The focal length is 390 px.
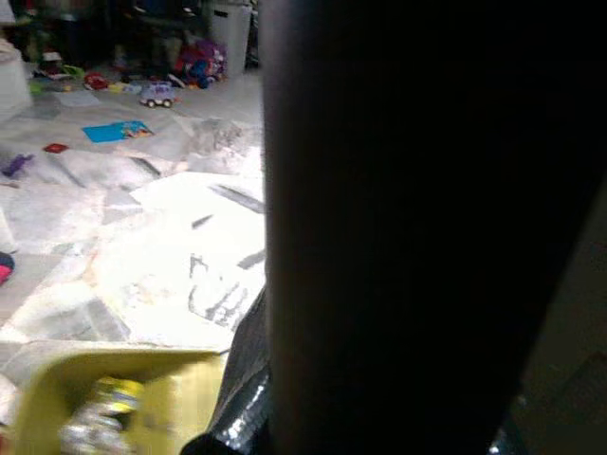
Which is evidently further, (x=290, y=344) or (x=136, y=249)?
(x=136, y=249)

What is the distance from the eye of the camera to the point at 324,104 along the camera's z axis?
5.2 centimetres

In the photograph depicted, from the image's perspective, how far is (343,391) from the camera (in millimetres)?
62

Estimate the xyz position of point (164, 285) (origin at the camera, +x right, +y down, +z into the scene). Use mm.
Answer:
(-398, 177, 1116)

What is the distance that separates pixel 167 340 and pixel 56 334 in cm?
26.6

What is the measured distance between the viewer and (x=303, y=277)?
0.200 ft

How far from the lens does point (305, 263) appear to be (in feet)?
0.197

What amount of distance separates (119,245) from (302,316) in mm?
1312

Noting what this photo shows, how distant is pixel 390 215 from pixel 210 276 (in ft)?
3.823

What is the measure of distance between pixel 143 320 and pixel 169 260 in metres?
0.243

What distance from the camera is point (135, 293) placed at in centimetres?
108.3

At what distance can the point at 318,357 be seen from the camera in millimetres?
62

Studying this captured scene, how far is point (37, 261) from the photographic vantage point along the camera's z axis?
1.134 meters

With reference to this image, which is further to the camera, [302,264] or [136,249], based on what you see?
[136,249]

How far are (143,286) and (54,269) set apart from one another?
10.47 inches

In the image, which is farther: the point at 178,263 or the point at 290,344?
the point at 178,263

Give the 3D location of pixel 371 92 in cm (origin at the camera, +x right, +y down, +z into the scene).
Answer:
(0.9, -1.8, 5.1)

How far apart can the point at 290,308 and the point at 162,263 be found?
3.962 ft

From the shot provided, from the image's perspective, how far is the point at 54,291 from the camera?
1051 mm

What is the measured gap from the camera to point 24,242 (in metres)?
1.193

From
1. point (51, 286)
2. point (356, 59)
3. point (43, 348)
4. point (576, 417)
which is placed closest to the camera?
point (356, 59)

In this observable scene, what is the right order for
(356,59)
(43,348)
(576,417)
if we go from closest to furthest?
1. (356,59)
2. (576,417)
3. (43,348)

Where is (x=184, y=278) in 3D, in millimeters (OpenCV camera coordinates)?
(-351, 160, 1151)
